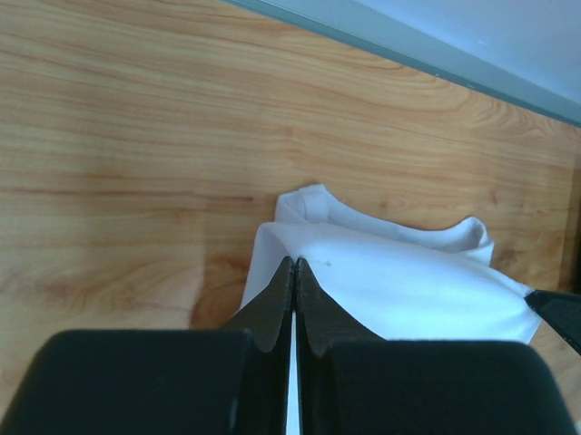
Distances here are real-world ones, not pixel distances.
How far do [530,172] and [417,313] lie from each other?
248 millimetres

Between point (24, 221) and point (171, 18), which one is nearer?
point (24, 221)

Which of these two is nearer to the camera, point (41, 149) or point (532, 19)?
point (41, 149)

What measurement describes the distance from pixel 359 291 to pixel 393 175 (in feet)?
0.333

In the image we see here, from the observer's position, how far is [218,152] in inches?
6.94

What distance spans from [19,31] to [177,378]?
0.158 m

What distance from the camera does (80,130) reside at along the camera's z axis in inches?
5.62

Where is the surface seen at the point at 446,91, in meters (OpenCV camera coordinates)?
(0.116, -0.100, 0.272)

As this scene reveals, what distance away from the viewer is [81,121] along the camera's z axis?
143mm

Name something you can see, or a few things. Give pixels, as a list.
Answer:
- cloth [408, 285]

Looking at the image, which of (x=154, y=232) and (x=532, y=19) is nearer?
(x=154, y=232)

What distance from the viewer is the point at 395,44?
0.246 meters

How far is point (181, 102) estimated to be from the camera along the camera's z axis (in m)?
0.164

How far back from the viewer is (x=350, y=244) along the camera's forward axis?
17.3 centimetres

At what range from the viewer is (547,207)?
1.305 ft

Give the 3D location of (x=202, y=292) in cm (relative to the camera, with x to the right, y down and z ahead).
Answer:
(-4.8, 3.7, 18.0)

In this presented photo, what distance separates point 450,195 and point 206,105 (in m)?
0.211

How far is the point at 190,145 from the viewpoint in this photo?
168 mm
